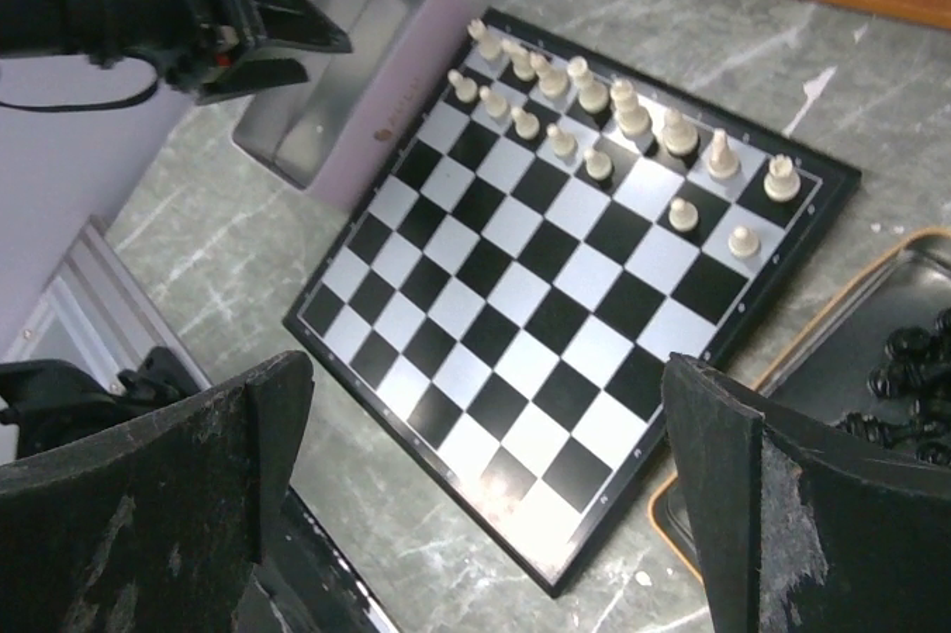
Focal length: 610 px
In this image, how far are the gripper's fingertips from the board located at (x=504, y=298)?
I estimate 238 millimetres.
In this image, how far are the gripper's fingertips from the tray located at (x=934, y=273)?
I estimate 268 millimetres.
